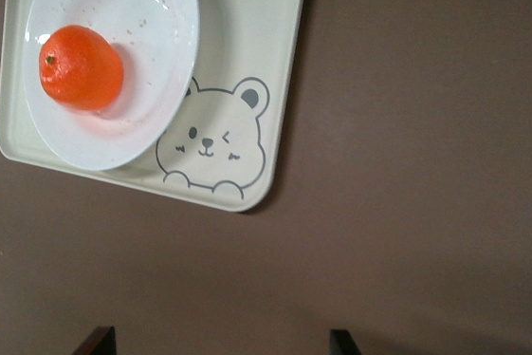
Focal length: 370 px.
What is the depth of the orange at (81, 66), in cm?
32.1
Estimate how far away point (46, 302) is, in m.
0.439
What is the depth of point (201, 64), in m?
0.327
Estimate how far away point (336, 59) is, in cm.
27.5
